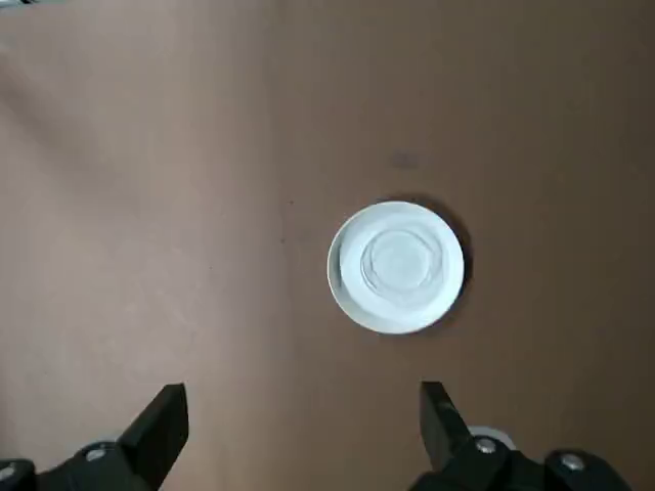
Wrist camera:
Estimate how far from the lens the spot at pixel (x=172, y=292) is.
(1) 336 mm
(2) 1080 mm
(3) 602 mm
3
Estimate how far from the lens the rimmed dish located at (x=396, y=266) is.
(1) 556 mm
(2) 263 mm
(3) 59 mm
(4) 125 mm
1
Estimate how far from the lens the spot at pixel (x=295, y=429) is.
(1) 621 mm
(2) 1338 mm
1
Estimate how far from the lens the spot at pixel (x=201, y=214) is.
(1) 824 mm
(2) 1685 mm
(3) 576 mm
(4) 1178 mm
3
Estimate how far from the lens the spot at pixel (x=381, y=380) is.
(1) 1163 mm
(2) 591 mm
2
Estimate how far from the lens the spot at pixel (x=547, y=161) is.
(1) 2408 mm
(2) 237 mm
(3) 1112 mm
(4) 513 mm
4
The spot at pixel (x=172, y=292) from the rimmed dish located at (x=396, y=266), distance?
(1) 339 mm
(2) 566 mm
1
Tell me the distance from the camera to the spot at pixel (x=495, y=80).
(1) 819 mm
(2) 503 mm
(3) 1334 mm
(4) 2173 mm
2
